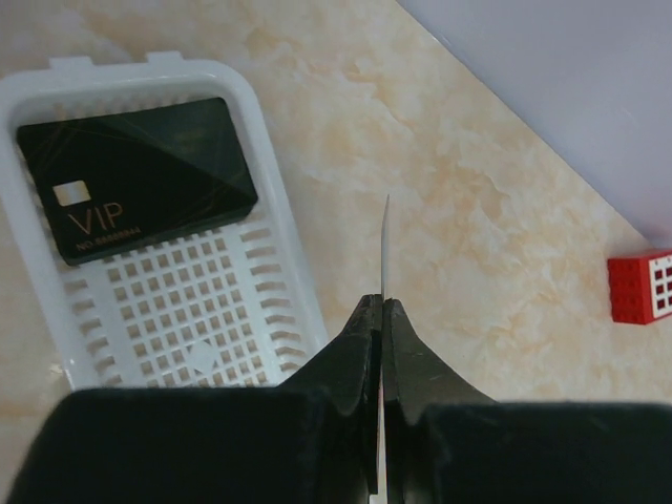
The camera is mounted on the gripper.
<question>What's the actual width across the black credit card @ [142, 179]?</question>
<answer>approx. 58 millimeters</answer>
